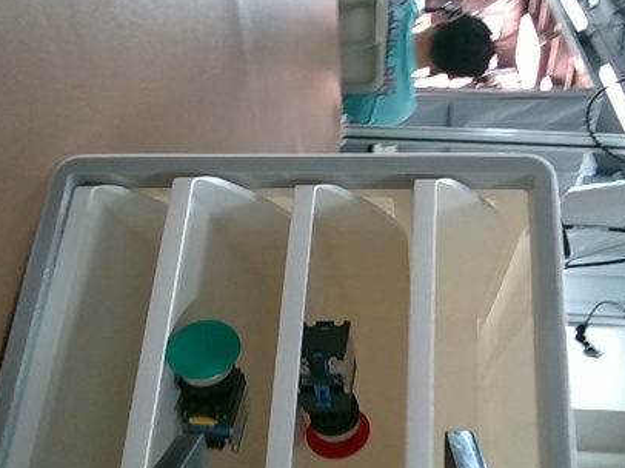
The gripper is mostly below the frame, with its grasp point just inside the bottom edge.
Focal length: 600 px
> How far off is the green-capped button at column 205, row 373 from the hand's fingertips? No need to be exact.
Close to 16 cm.
> How far is the red-capped button at column 334, row 396 from the end of the gripper fingers? No need to be exact.
The fingertips are 15 cm from the red-capped button at column 334, row 396.
